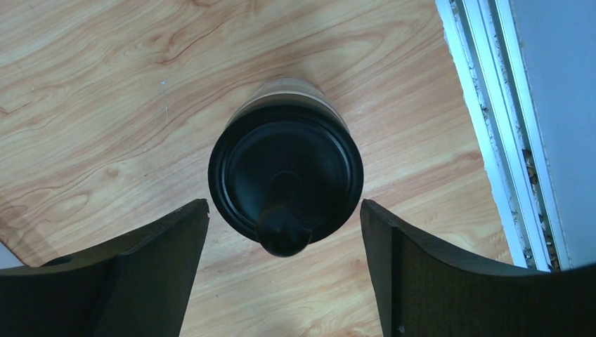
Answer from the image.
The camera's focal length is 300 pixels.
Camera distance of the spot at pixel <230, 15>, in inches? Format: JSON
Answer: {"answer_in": 7.7}
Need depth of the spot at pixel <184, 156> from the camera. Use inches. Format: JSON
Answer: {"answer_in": 9.0}
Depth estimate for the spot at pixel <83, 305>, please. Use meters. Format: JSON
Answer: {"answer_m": 0.063}
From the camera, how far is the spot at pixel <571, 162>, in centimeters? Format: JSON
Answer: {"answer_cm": 26.1}
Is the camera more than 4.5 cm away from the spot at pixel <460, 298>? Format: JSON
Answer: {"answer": true}
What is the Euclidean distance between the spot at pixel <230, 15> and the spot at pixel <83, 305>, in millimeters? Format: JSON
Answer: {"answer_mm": 184}
